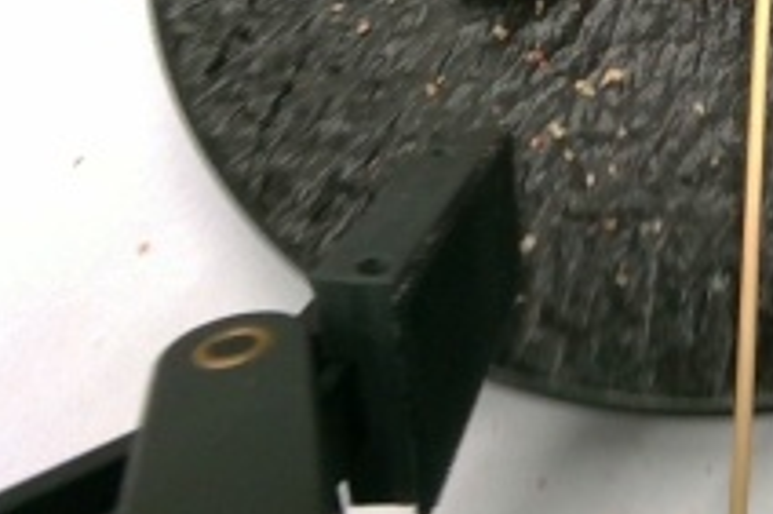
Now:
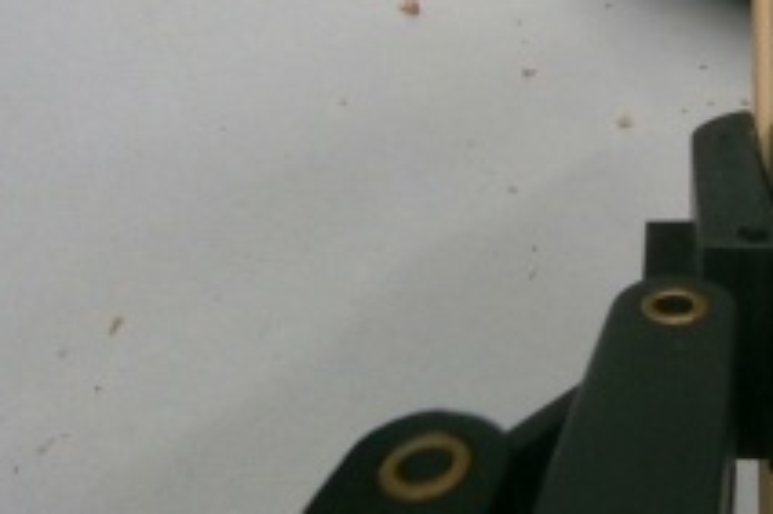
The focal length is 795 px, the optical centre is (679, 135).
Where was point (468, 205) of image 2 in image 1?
out of view
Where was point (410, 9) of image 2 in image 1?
out of view
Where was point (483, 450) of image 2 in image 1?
on the gripper
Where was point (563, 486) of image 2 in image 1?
on the gripper
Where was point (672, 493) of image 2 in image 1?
on the gripper
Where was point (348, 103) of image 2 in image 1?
out of view
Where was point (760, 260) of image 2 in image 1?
on the gripper
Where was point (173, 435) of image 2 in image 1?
out of view
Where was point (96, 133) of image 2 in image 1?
out of view
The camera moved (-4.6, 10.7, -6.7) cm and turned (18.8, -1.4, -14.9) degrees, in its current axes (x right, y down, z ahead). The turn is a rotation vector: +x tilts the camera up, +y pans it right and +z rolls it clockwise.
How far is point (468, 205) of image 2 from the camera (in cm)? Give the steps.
Match in image 1: out of view, so can't triangulate
Estimated depth: about 14.8 cm
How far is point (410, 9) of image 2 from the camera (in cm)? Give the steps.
Match in image 1: out of view, so can't triangulate
Estimated depth: about 17.7 cm
